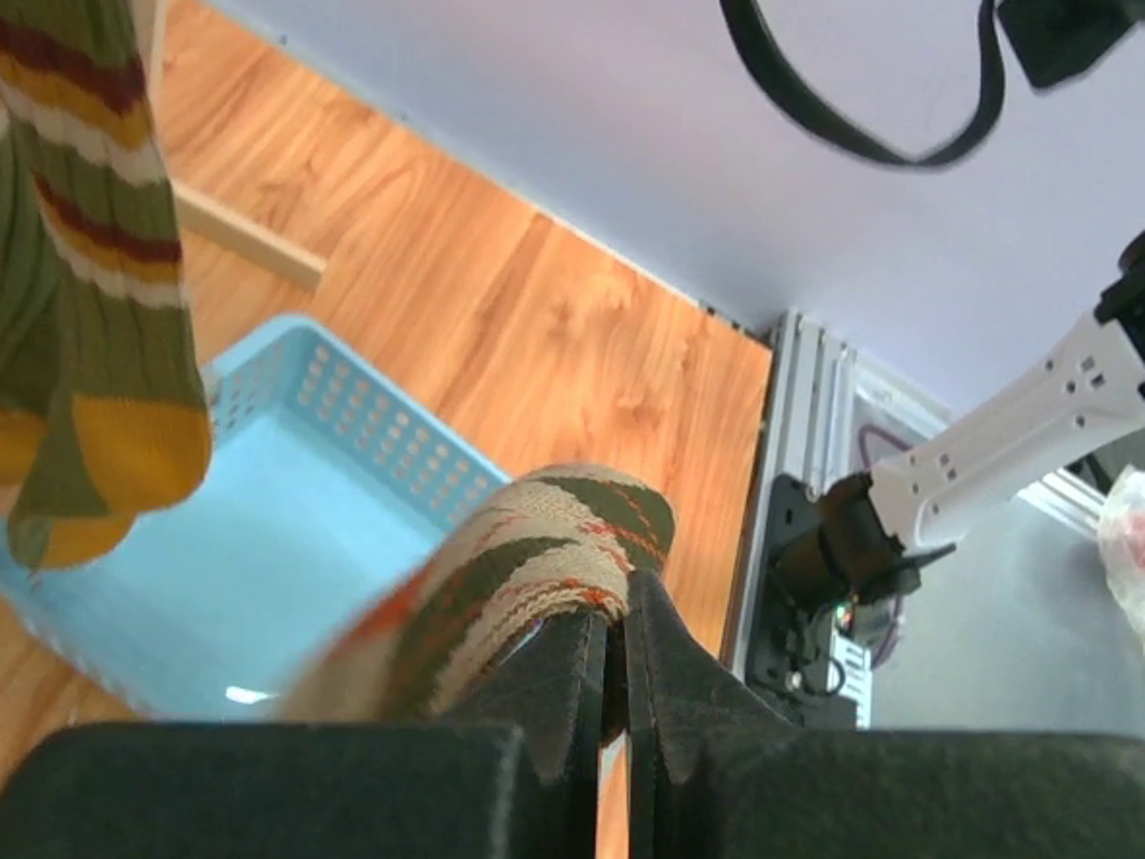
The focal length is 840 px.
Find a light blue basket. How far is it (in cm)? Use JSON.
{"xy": [198, 614], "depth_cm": 45.4}
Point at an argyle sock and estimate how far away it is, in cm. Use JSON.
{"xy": [426, 643], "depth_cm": 14.7}
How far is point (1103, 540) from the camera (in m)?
0.916
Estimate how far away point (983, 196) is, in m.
0.730
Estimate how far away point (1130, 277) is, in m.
0.401
